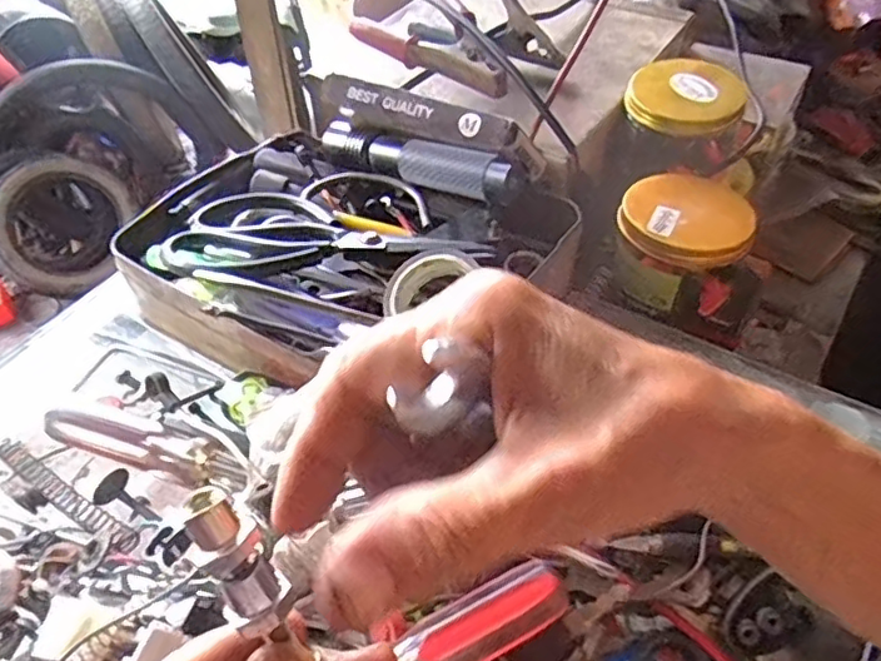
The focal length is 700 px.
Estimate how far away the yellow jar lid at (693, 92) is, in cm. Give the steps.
Edges: (623, 96), (748, 96)
Real size ≈ 9.0 cm
Size in the image = 748 − 623 = 125 px
Distance from the camera = focal length × real size ÷ size in the image = 700 × 9.0 ÷ 125 = 50.4 cm
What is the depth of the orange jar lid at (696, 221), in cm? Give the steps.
Edges: (616, 221), (757, 221)
Real size ≈ 9.1 cm
Size in the image = 757 − 616 = 141 px
Distance from the camera = focal length × real size ÷ size in the image = 700 × 9.1 ÷ 141 = 45.2 cm
